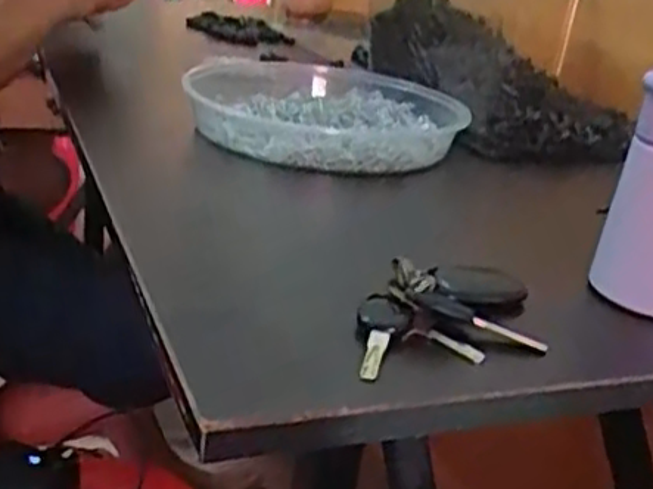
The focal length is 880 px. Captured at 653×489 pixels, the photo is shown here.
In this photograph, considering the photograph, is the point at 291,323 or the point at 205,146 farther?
the point at 291,323

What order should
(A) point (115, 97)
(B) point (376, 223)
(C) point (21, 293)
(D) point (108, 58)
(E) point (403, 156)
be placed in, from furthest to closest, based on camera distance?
(A) point (115, 97), (D) point (108, 58), (C) point (21, 293), (B) point (376, 223), (E) point (403, 156)

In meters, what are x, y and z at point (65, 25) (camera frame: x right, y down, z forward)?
(-0.285, -0.239, 0.957)

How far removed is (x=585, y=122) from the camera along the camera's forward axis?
852 mm

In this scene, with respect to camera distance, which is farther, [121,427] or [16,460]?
[121,427]

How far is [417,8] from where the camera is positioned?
0.953m

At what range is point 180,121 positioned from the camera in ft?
4.398

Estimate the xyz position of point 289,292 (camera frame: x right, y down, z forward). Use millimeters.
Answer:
(-35, 46, 842)

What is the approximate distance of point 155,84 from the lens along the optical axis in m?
1.240

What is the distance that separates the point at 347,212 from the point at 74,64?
481 millimetres

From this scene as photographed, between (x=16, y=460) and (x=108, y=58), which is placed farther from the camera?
(x=108, y=58)

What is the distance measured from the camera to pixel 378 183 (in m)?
0.730

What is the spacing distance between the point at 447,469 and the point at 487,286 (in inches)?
8.02

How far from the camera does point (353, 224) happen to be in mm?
768

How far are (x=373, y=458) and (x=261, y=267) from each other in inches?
10.09

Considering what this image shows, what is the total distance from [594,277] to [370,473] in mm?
212

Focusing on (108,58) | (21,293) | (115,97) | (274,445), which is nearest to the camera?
(274,445)

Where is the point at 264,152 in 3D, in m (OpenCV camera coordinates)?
(-0.048, -0.072, 0.686)

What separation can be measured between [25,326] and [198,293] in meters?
0.179

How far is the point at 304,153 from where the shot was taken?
680mm

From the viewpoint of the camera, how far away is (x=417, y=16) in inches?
37.05

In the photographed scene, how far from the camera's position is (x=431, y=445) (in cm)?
61.7

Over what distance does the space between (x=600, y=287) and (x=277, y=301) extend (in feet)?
1.286
